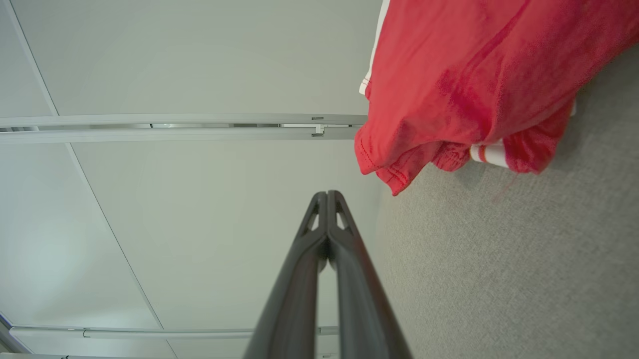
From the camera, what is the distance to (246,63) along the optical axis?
0.612 metres

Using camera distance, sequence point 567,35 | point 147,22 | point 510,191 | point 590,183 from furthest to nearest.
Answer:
1. point 147,22
2. point 510,191
3. point 590,183
4. point 567,35

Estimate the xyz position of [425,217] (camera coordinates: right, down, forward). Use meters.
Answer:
(0.114, 0.043, 0.266)

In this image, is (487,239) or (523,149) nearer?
(523,149)

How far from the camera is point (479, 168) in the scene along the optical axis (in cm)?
18.8

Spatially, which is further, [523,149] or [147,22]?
[147,22]

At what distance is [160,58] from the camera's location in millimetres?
595

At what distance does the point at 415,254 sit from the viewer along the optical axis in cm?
28.9

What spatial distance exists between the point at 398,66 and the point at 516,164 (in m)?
0.084

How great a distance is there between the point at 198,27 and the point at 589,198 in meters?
0.715

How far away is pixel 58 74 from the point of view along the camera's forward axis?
1.937 ft

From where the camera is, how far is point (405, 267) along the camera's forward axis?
31.5 cm

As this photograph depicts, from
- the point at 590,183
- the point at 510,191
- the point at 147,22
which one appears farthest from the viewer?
the point at 147,22

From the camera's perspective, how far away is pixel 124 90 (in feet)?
2.046

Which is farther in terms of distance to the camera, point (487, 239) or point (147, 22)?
point (147, 22)

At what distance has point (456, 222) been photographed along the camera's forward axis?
215 millimetres

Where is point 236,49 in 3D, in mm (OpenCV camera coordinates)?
(-202, -315, 597)

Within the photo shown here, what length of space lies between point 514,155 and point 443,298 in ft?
0.546

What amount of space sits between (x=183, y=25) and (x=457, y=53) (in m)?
0.667

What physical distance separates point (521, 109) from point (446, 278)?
0.183 meters

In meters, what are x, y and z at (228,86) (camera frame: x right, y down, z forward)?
(-0.236, -0.238, 0.637)

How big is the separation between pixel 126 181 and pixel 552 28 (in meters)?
0.932

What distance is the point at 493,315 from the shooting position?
17.3cm
